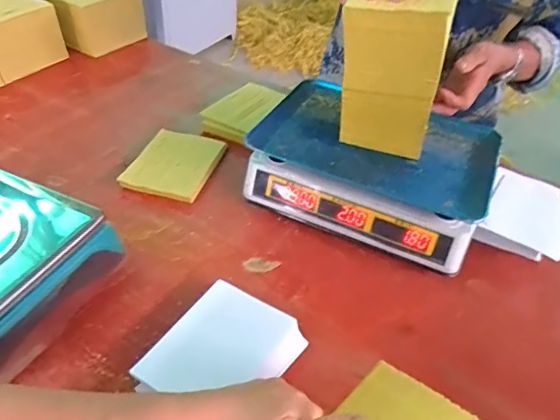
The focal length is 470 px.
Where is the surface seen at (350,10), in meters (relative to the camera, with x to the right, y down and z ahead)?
(0.080, -0.229, 0.538)

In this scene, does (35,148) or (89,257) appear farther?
(35,148)

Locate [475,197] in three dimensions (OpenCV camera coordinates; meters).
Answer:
(0.252, -0.016, 0.605)

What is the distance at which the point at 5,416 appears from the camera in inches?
11.39

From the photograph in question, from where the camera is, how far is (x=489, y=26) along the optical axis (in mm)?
831

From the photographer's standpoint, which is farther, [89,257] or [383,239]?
[383,239]

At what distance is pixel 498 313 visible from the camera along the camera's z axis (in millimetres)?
594

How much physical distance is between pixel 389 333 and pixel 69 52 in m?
0.885

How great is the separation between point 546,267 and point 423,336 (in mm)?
221

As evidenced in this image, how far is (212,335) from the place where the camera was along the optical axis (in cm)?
50.5

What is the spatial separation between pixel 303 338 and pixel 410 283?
0.177 meters

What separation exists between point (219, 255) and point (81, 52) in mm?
678

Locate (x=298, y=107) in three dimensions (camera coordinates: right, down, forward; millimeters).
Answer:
(30, -162, 745)

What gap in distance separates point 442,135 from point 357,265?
0.254 m

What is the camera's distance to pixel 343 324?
1.882ft

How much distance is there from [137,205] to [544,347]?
568mm

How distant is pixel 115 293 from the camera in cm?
57.8

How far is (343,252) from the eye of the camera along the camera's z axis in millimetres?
648

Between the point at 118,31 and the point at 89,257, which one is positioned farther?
the point at 118,31

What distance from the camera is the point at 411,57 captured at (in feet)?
1.789

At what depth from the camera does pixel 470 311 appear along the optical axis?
596 millimetres

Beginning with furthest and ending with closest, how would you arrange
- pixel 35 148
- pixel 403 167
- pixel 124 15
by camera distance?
pixel 124 15
pixel 35 148
pixel 403 167

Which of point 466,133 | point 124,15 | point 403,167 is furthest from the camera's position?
point 124,15
